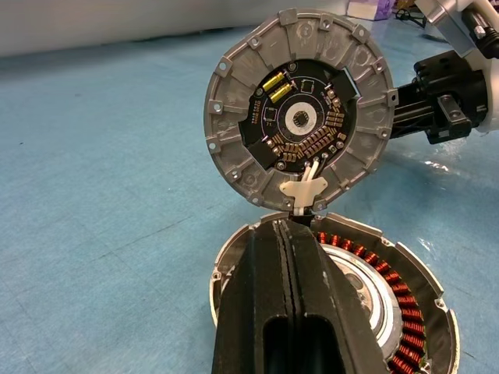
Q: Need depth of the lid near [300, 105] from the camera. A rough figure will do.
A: 143 mm
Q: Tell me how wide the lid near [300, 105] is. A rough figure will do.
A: 89 mm
